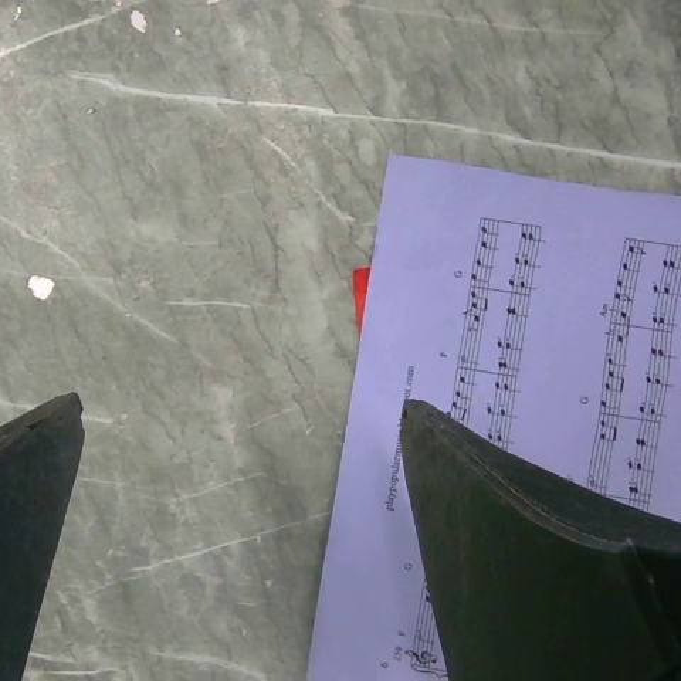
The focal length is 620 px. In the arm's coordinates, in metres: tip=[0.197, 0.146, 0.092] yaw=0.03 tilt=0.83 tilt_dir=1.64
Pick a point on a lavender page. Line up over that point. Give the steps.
Lavender page: pixel (613, 327)
Spot straight below the gripper: (255, 377)
Offset right in the picture ≈ 0.132 m
Offset up in the picture ≈ 0.020 m
Picture right, in the arm's axes = (cos(yaw), sin(yaw)) = (cos(0.03), sin(0.03)) = (1.000, 0.030)
Picture up, in the arm's axes = (-sin(yaw), cos(yaw)) = (-0.030, 1.000)
Move = offset right × picture right + offset up × picture up = 0.132 × (1.000, 0.030) + 0.020 × (-0.030, 1.000) = (0.131, 0.024) m
New position = tip + move = (0.197, 0.146) + (0.131, 0.024) = (0.328, 0.170) m
Distance to move = √(0.131² + 0.024²) = 0.133 m
Lined up to begin with (within 0.02 m)? 0.133 ≥ 0.02, so no
